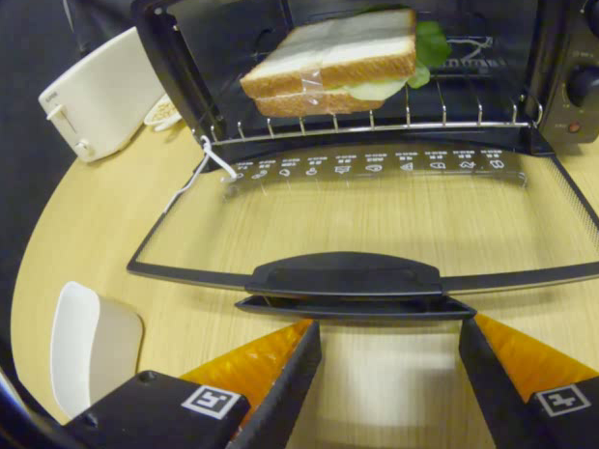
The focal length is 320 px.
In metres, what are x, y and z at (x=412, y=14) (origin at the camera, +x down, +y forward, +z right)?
(-0.185, 0.180, 0.072)

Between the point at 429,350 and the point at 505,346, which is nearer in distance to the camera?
the point at 505,346

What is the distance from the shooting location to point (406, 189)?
228 mm

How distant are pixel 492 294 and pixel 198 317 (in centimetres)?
19.8

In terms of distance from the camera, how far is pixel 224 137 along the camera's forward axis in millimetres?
245

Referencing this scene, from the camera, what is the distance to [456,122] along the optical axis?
0.640ft

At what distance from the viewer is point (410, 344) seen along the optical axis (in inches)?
6.35

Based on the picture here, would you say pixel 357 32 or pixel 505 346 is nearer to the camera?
pixel 505 346

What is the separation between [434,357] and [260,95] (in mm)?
205

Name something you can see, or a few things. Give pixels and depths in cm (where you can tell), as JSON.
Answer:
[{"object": "black toaster oven", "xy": [394, 51], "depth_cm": 14.3}, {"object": "black moulded handle", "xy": [346, 276]}, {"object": "cream pop-up toaster", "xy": [99, 95]}, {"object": "wire rack", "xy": [385, 124]}]

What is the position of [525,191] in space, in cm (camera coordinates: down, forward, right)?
(-2.8, 19.3, 16.8)

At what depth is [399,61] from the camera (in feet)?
0.464

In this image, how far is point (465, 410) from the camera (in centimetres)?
12.4

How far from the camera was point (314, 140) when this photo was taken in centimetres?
22.2

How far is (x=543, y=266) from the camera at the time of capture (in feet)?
0.515

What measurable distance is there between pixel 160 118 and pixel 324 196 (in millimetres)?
305

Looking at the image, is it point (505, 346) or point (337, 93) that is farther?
point (337, 93)

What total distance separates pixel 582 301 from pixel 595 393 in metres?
0.133
